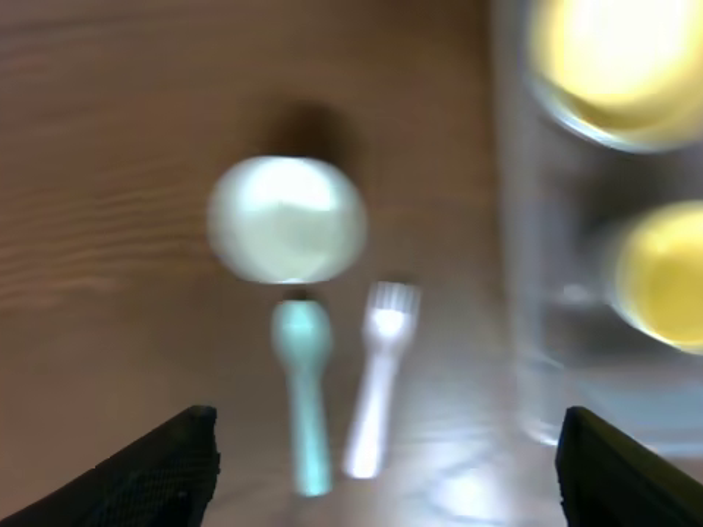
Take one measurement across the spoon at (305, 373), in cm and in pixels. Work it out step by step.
True size ≈ 15.9 cm
Edge pixels: (299, 300), (315, 495)
Size in pixels = √((315 - 299)² + (495 - 300)²) = 196 px
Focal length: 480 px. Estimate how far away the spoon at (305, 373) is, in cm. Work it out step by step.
Depth = focal length × true size / size in pixels = 480 × 15.9 / 196 = 38.9 cm
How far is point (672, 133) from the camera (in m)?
0.279
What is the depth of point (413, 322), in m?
0.368
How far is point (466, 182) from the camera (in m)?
0.356
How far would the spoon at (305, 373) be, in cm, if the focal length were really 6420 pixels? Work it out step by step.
Depth = focal length × true size / size in pixels = 6420 × 15.9 / 196 = 520.8 cm
